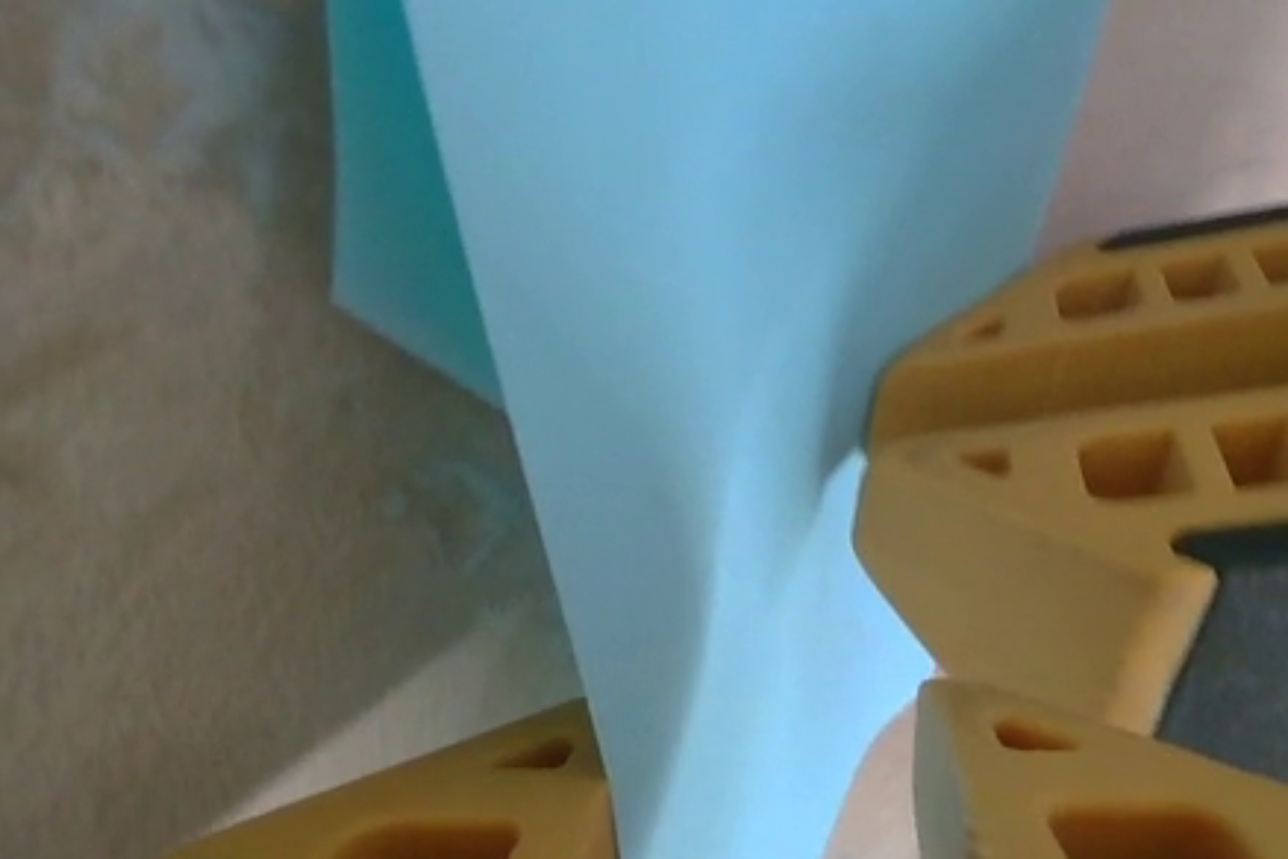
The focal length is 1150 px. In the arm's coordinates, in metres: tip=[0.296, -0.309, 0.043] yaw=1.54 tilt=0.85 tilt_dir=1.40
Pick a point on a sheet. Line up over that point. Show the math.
Sheet: at (745, 60)
Where the gripper would land: (622, 617)
Error right in the picture ≈ 0.021 m
Error up in the picture ≈ 0.047 m
Picture right, in the arm's axes = (cos(yaw), sin(yaw)) = (cos(1.54), sin(1.54)) = (0.031, 1.000)
Picture up, in the arm's axes = (-sin(yaw), cos(yaw)) = (-1.000, 0.031)
Move = error right × picture right + error up × picture up = 0.021 × (0.031, 1.000) + 0.047 × (-1.000, 0.031) = (-0.046, 0.022) m
Goal = tip + move = (0.296, -0.309) + (-0.046, 0.022) = (0.250, -0.287) m
Distance to move = √((-0.046)² + 0.022²) = 0.051 m
Lined up before moving (within 0.02 m)? 0.051 ≥ 0.02, so no
